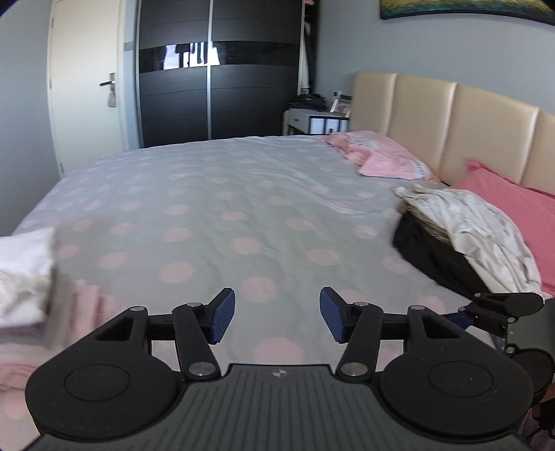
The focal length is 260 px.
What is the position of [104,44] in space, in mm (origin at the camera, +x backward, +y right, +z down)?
(-1477, -1591, -1716)

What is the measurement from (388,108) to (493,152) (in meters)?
0.78

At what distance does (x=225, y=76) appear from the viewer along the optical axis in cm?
209.0

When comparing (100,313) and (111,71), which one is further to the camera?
(111,71)

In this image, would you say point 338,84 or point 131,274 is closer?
point 131,274

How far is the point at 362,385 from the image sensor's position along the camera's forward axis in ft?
0.17

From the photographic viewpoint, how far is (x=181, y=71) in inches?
76.40

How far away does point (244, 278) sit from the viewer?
20.42 inches

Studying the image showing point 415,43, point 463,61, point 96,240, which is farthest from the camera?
point 415,43

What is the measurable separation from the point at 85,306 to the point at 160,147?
127.3cm

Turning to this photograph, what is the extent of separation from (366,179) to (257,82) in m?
1.77

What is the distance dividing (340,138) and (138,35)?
2.08 metres

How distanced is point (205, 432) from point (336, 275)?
0.52 m

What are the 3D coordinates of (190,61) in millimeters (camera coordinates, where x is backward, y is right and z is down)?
(-1920, -811, -1575)

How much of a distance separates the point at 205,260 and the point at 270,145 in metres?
1.05

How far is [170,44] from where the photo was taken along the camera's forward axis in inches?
69.26

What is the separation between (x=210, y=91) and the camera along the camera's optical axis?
2127 millimetres

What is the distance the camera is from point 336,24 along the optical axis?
1771 mm

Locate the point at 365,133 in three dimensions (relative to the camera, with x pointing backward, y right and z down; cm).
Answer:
(-148.7, 54.4, -62.3)

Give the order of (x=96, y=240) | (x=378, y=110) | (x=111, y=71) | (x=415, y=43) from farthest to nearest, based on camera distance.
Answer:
(x=111, y=71)
(x=378, y=110)
(x=415, y=43)
(x=96, y=240)

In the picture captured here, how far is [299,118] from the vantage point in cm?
197.2

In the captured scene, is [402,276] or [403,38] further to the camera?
[403,38]

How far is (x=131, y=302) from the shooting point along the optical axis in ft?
1.41
